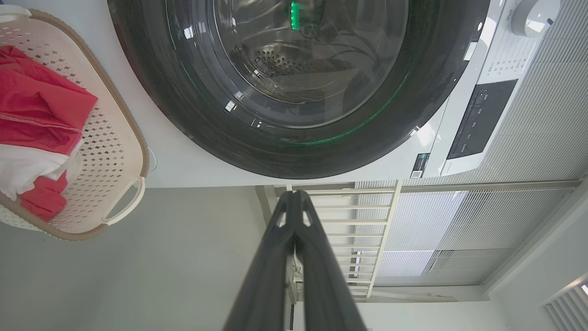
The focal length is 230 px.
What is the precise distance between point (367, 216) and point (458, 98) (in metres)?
1.521

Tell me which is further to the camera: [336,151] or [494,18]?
[336,151]

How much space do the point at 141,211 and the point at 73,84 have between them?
38.5cm

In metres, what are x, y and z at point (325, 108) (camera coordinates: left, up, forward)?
(-0.055, 0.120, 0.397)

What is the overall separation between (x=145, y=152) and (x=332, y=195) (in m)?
1.368

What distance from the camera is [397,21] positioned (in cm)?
29.5

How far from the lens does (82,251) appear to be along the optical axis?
45.3 cm

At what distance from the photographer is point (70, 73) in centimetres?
32.9

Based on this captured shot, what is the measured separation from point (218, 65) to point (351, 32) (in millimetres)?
212

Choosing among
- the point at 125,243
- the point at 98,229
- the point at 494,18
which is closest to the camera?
the point at 494,18

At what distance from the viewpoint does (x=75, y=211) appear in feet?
1.271

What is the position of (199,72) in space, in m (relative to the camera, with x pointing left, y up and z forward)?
(0.152, 0.164, 0.351)

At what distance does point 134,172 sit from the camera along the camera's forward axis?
44.4 cm

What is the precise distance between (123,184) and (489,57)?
2.138 ft

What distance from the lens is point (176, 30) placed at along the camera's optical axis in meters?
0.307

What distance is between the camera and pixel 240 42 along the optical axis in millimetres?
346

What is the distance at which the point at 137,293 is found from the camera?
618 millimetres

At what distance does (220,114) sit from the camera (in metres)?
0.392

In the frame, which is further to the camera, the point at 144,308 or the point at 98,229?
the point at 144,308

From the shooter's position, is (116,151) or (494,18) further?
(116,151)

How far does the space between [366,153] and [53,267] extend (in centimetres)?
61.9

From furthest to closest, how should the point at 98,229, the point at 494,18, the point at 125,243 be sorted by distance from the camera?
1. the point at 125,243
2. the point at 98,229
3. the point at 494,18

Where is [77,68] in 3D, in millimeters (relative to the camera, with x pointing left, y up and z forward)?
(334, 166, 324)
